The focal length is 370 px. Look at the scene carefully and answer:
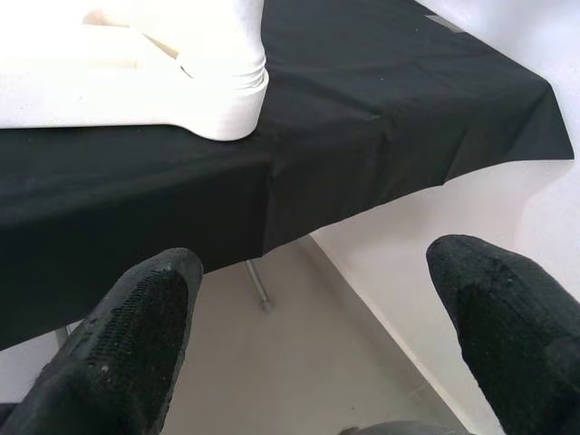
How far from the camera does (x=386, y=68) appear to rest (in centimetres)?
46.5

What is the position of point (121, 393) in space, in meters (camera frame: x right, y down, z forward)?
(-0.028, 0.029, 0.060)

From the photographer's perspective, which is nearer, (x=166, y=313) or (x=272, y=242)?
(x=166, y=313)

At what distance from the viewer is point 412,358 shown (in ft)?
3.120

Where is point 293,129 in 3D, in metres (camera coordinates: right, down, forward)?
(-0.001, -0.076, 0.326)

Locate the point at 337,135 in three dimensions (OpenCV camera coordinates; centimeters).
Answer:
(4.0, -7.6, 34.8)

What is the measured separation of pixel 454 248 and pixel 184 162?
8.88 inches

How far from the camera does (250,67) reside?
0.853 ft

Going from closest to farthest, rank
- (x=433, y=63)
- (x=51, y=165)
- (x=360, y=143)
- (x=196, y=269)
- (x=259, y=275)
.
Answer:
(x=196, y=269) < (x=51, y=165) < (x=360, y=143) < (x=433, y=63) < (x=259, y=275)

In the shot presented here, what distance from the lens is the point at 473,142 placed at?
0.482 metres

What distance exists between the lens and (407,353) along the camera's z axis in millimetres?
957

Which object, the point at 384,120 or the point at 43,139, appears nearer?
the point at 43,139

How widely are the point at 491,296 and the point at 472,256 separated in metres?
0.013

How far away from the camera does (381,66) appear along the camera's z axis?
46.3 cm

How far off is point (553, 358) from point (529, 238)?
656 millimetres

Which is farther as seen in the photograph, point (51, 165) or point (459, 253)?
point (51, 165)

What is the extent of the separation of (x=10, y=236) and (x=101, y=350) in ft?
0.711

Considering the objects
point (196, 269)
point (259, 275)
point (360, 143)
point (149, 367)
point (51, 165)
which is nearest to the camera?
point (149, 367)

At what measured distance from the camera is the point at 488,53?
0.572 m

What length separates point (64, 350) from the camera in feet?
0.202

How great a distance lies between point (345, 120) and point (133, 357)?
1.064 feet

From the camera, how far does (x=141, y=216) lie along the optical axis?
26.4 cm
